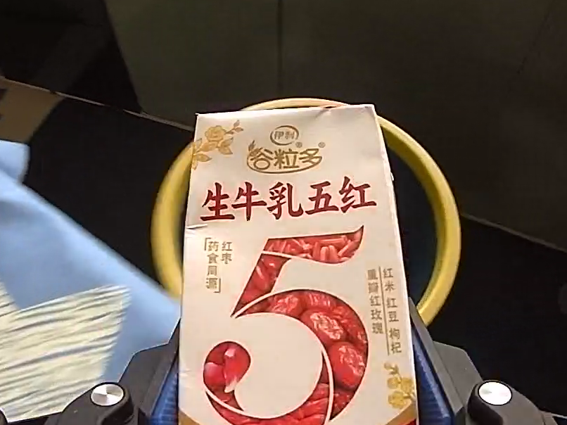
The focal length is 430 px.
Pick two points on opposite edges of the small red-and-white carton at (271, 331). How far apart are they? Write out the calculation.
Physical size ≈ 5.2 cm
Edges: (180, 336), (409, 324)
Size in pixels = sqrt((409 - 180)^2 + (336 - 324)^2) = 229 px
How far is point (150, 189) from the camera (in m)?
1.069
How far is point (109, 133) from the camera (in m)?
1.157
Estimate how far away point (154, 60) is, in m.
0.918
